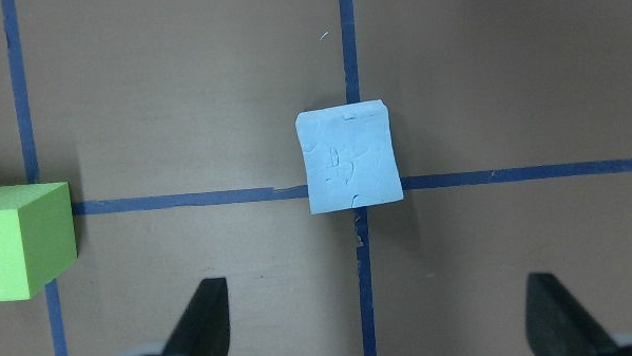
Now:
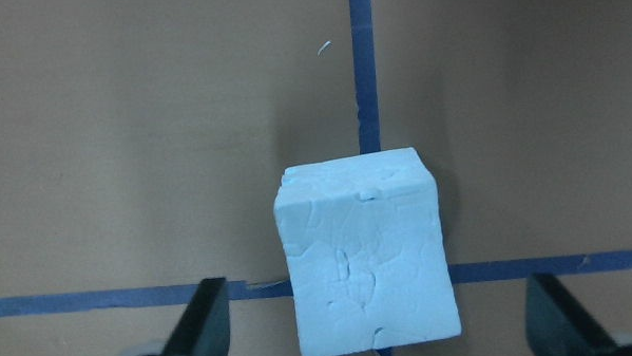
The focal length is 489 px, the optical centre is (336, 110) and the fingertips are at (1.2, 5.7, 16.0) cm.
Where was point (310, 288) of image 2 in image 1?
[316, 170]
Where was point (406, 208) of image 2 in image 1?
[370, 123]
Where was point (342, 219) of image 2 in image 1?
[334, 130]
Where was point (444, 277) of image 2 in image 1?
[393, 164]
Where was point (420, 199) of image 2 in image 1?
[378, 118]
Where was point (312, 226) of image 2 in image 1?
[317, 134]
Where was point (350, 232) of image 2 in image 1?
[339, 137]
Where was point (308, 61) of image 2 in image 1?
[314, 45]
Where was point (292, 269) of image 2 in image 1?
[306, 159]
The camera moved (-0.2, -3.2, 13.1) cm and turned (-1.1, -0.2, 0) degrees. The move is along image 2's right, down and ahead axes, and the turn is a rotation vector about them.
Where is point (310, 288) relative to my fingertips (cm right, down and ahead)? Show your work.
Match in image 1: (316, 170)
Lens distortion: small
With the camera's turn undone = (316, 170) rotated by (1.1, 0.2, 0) degrees = (318, 160)
Parallax in y = 160 - 288 = -128 px
Pixels from centre = 160 - 110 = 50 px
Depth = (focal length × move down - pixels from centre × move ahead) / parallax = (489 × (-3.2) - 50 × 13.1) / (-128) = (-1564.8 - 655) / (-128) = -2219.8 / (-128) = 17.3 cm
Right of the camera = (x - centre x) × depth / focal length = (310 - 336) × 17.3 / 489 = -0.9 cm
Down from the camera = (y - centre y) × depth / focal length = (288 - 110) × 17.3 / 489 = 6.3 cm
Offset = (right, down, depth) - fingertips = (-0.9, 6.3, 17.3) - (1.2, 5.7, 16.0) = (-2.1, 0.6, 1.3) cm
Is that point where the fingertips would close? maybe
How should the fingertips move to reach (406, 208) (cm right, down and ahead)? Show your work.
Match in image 1: (370, 123)
Lens distortion: small
With the camera's turn undone = (370, 123) rotated by (1.1, 0.2, 0) degrees = (372, 114)
Parallax in y = 114 - 208 = -94 px
Pixels from centre = 114 - 110 = 4 px
Depth = (focal length × move down - pixels from centre × move ahead) / parallax = (489 × (-3.2) - 4 × 13.1) / (-94) = (-1564.8 - 52.4) / (-94) = -1617.2 / (-94) = 17.2 cm
Right of the camera = (x - centre x) × depth / focal length = (406 - 336) × 17.2 / 489 = 2.5 cm
Down from the camera = (y - centre y) × depth / focal length = (208 - 110) × 17.2 / 489 = 3.4 cm
Offset = (right, down, depth) - fingertips = (2.5, 3.4, 17.2) - (1.2, 5.7, 16.0) = (1.3, -2.3, 1.2) cm
Is that point where the fingertips would close? no
